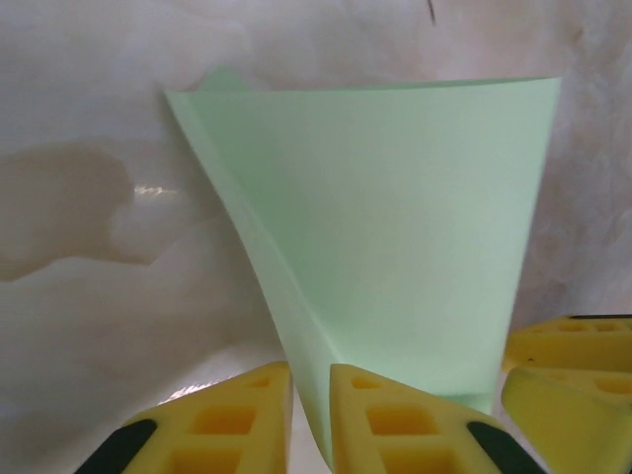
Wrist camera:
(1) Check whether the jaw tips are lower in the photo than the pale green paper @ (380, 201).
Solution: yes
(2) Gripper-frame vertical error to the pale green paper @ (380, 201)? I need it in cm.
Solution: up by 3.0 centimetres
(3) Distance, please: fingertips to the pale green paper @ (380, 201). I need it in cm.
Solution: ~5.6 centimetres
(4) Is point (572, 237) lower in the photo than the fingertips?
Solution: no
